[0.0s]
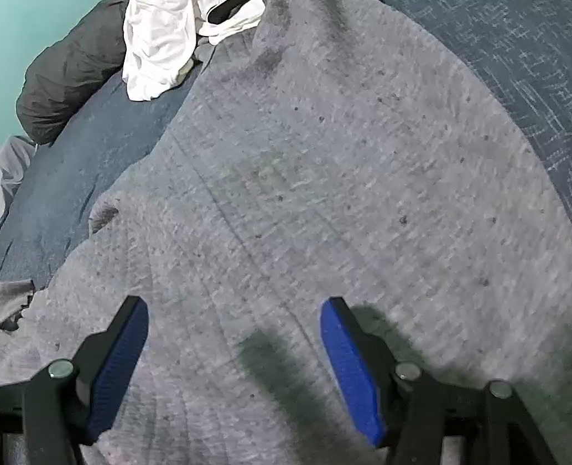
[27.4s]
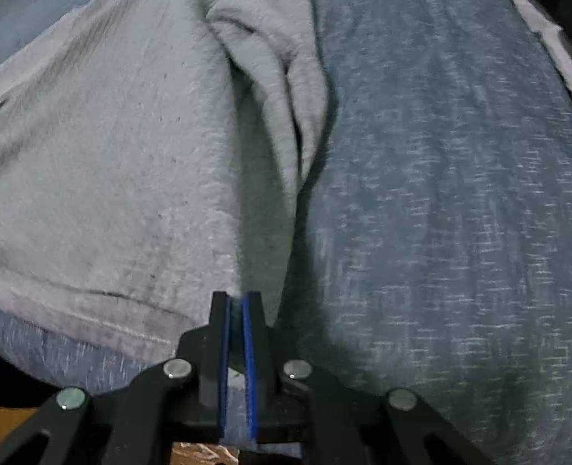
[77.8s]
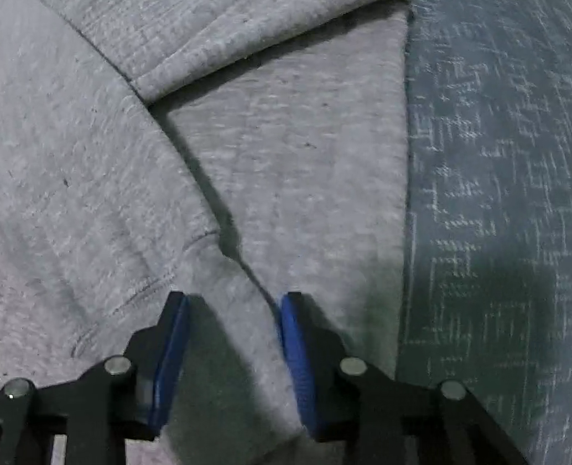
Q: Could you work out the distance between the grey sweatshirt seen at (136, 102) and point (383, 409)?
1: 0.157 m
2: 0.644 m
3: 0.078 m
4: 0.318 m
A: 1
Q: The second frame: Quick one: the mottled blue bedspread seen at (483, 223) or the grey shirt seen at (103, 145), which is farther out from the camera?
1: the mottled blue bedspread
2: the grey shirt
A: 2
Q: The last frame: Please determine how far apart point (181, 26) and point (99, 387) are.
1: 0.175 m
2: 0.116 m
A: 1
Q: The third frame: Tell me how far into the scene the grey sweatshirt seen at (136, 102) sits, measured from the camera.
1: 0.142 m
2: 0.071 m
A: 1
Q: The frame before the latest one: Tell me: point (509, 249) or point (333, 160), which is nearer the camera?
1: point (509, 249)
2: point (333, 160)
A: 1
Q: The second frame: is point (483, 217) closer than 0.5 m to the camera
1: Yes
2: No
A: 1
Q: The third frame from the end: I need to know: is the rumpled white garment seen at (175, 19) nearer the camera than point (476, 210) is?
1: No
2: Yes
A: 1
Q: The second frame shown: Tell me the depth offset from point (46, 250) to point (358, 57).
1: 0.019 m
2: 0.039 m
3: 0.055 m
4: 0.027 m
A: 3
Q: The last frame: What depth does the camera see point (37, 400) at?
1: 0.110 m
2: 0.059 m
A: 2
